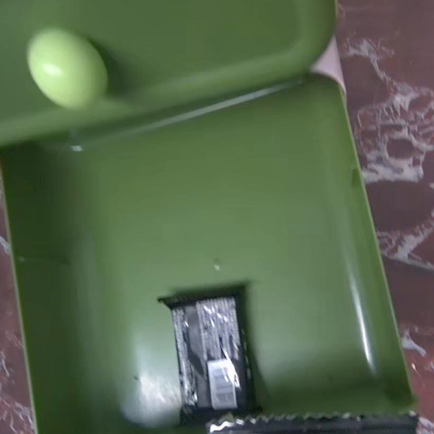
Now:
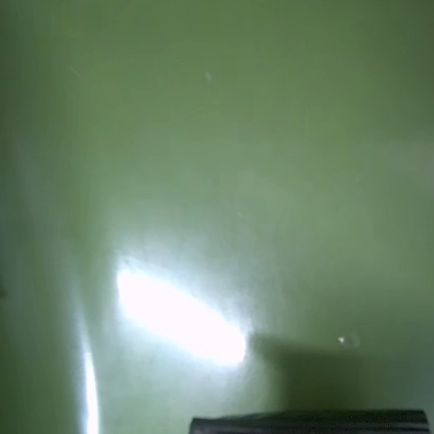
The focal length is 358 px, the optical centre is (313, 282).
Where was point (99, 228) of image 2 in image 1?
[108, 236]
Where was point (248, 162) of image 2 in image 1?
[166, 198]
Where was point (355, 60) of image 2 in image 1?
[203, 152]
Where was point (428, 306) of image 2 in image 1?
[248, 243]
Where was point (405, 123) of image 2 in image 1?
[225, 171]
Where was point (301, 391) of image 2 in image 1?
[198, 293]
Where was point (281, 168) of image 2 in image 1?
[179, 198]
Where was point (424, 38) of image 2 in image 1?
[227, 140]
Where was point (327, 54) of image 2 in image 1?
[192, 153]
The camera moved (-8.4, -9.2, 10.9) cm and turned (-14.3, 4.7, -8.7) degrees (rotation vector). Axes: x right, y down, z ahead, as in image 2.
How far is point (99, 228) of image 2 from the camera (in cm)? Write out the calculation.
Match in image 1: (108, 236)
Lens distortion: small
With the camera's turn undone = (108, 236) rotated by (14.3, -4.7, 8.7) degrees = (66, 97)
Disparity in y = 97 − 228 = -131 px
Pixels from centre = 97 − 282 = -185 px
Depth = (focal length × move down − pixels from centre × move ahead) / disparity = (358 × (-9.2) − (-185) × 10.9) / (-131) = (-3293.6 − (-2016.5)) / (-131) = -1277.1 / (-131) = 9.7 cm
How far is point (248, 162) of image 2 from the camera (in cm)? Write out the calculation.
Match in image 1: (166, 198)
Lens distortion: small, but non-square pixels can throw off triangulation
Estimated depth ≈ 9.8 cm
